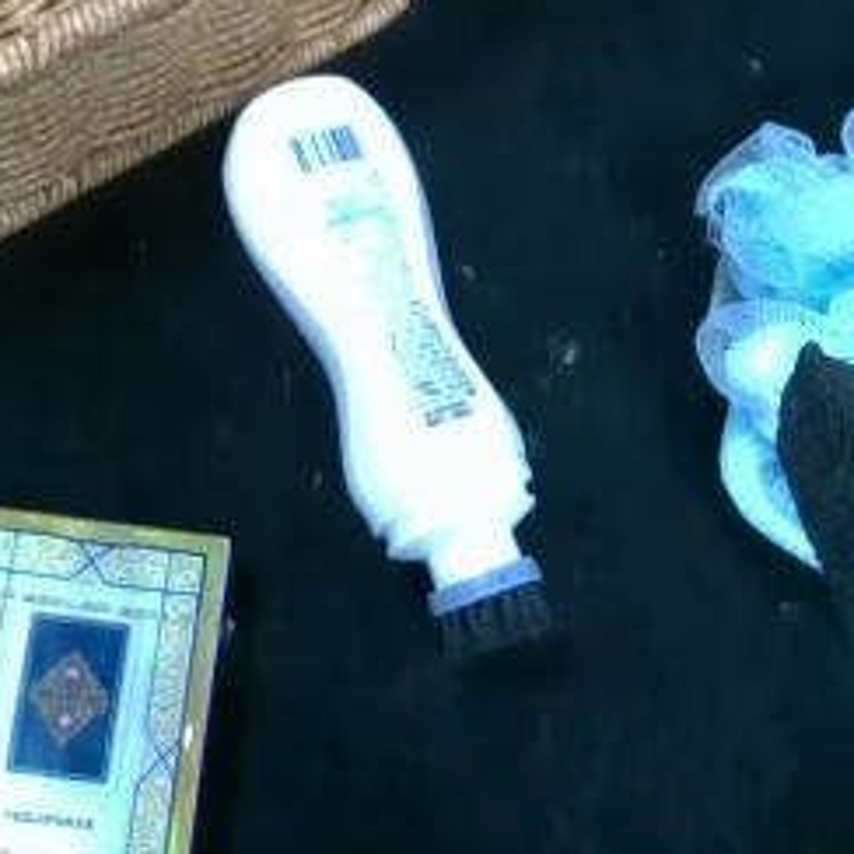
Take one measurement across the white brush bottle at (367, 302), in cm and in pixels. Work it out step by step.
True span: about 14.7 cm
Endpoints: (281, 85), (504, 644)
Apparent span = sqrt((504 - 281)^2 + (644 - 85)^2) = 602 px
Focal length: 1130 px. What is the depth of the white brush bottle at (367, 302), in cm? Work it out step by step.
Distance = focal length * true span / apparent span = 1130 * 14.7 / 602 = 27.6 cm
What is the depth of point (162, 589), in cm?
25.7
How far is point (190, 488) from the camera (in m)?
0.28
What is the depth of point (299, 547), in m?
0.28
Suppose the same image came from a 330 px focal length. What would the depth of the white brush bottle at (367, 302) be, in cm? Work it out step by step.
Distance = focal length * true span / apparent span = 330 * 14.7 / 602 = 8.1 cm
